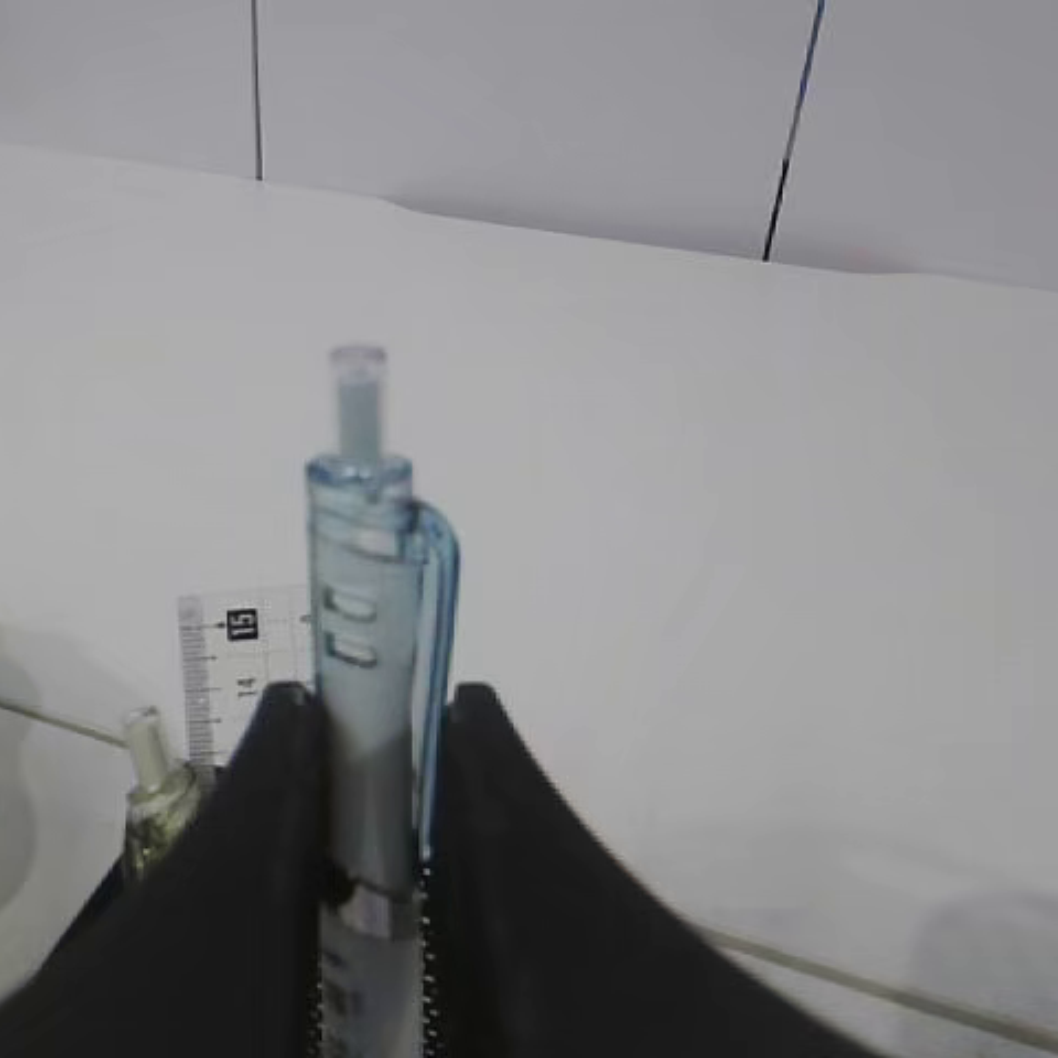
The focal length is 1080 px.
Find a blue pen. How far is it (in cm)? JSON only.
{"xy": [384, 556], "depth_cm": 10.3}
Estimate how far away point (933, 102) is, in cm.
70.3
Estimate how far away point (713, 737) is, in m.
0.340
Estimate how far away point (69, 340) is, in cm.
61.4
